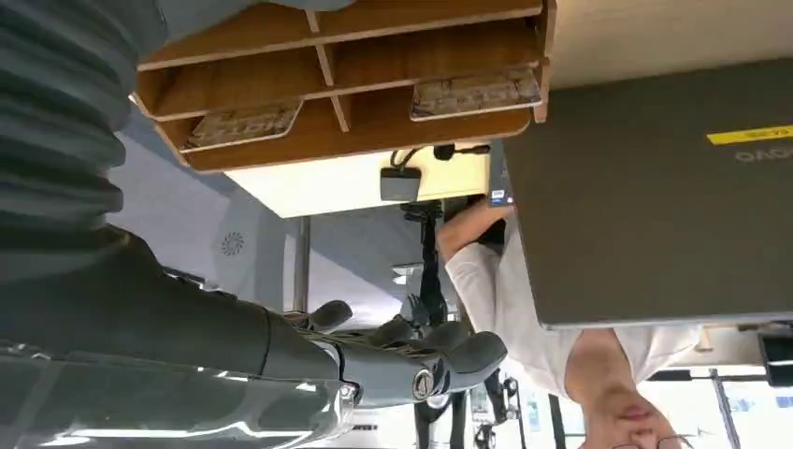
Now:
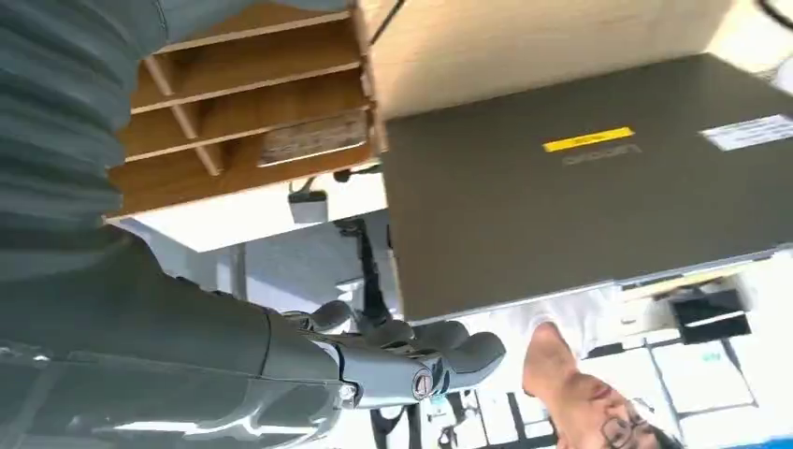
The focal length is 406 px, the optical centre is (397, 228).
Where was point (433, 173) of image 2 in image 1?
[565, 157]
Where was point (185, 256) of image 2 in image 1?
[259, 221]
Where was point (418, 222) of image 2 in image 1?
[549, 209]
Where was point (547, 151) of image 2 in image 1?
[713, 143]
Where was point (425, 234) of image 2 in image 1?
[559, 224]
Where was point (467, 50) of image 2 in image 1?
[621, 18]
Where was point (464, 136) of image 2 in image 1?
[601, 118]
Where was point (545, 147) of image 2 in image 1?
[710, 138]
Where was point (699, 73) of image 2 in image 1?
out of view
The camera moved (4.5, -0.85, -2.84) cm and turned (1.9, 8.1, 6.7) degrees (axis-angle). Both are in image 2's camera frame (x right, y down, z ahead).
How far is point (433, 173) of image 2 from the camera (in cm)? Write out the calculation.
Same point in image 1: (565, 157)
Lens distortion: small
With the camera's turn undone = (565, 157) rotated by (-1.9, -8.1, -6.7) degrees = (492, 159)
Shift in x = 492 − 433 = 59 px
Pixels from centre = 492 − 397 = 95 px
Depth = (focal length × move right − pixels from centre × move ahead) ÷ shift = (406 × 4.5 − 95 × (-2.84)) ÷ 59 = (1827 − (-269.8)) ÷ 59 = 2096.8 ÷ 59 = 35.5 cm
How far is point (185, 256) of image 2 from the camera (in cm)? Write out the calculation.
Same point in image 1: (259, 221)
Lens distortion: small
With the camera's turn undone = (259, 221) rotated by (-1.9, -8.1, -6.7) degrees = (192, 255)
Shift in x = 192 − 185 = 7 px, too small to triangulate
Depth by eye ≈ 143.5 cm
